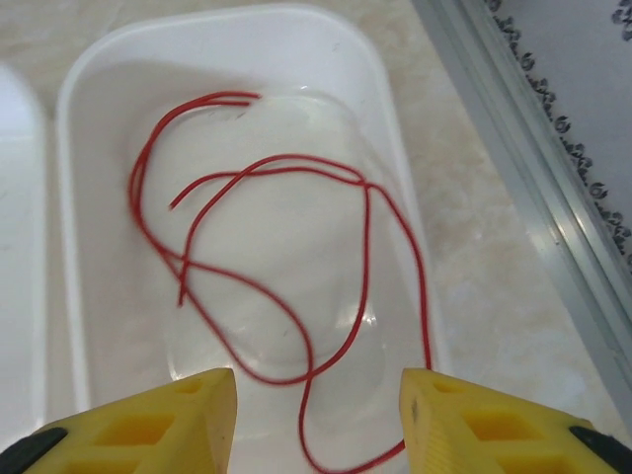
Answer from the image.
**Question:** How far back from the lens is the point at (81, 280)? Answer in a sentence.
**Answer:** The depth is 174 millimetres.

**Question:** i need the depth for the point at (506, 123)
Answer in a sentence.
**Answer:** I'd say 297 millimetres.

**Question:** Checking: how far is the point at (322, 220) from my camera right now? Answer in a sentence.
**Answer:** It's roughly 244 millimetres from the lens.

**Question:** camera to the point at (304, 267) distance pls
Tell me briefly.
**Answer:** Maybe 240 millimetres.

**Question:** camera to the point at (380, 238) distance pls
Tell me briefly.
**Answer:** About 240 millimetres.

**Question:** Along the viewing direction, how far away is the point at (384, 392)? Tell me briefly.
**Answer:** Approximately 229 millimetres.

**Question:** Estimate how far from the lens the point at (315, 419) is. Answer in a sentence.
**Answer:** It's 226 millimetres away.

